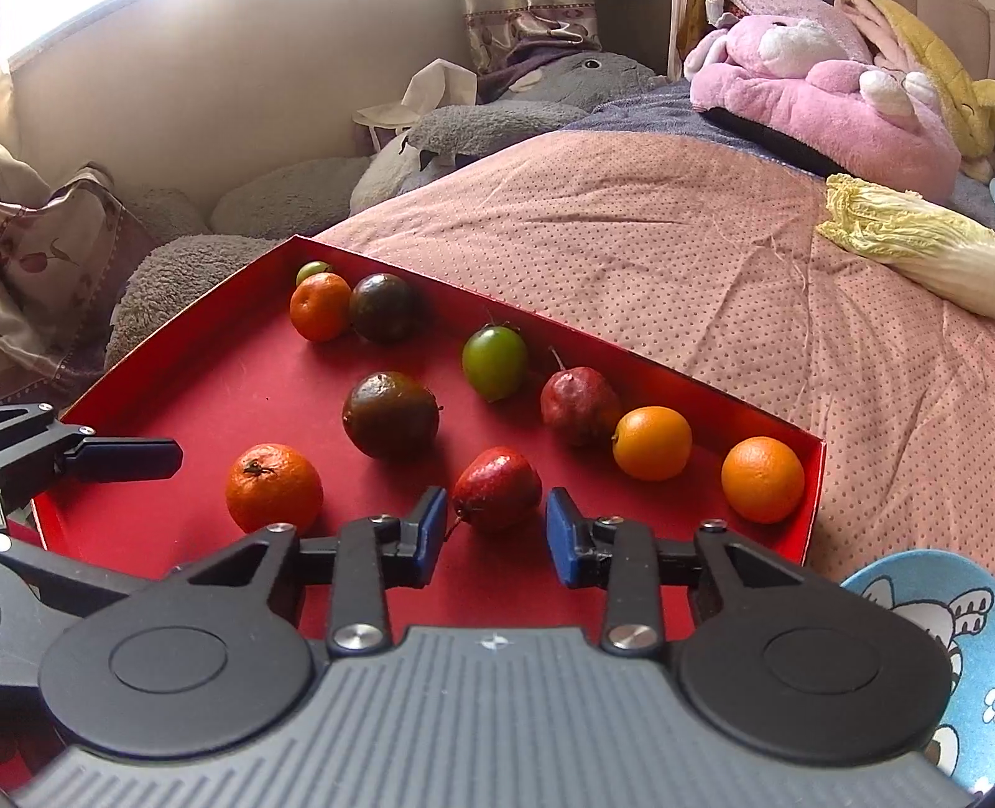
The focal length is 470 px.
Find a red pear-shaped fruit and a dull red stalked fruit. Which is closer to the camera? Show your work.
Red pear-shaped fruit: pixel (496, 488), depth ≈ 14.3 cm
Dull red stalked fruit: pixel (579, 404), depth ≈ 18.6 cm
Compare the depths: 14.3 < 18.6
Closer: red pear-shaped fruit
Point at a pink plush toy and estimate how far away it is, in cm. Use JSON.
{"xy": [821, 94], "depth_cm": 33.2}
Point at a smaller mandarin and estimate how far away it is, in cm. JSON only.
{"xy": [321, 306], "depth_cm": 24.1}
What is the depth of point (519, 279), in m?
0.285
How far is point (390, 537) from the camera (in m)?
0.100
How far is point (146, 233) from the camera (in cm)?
63.8
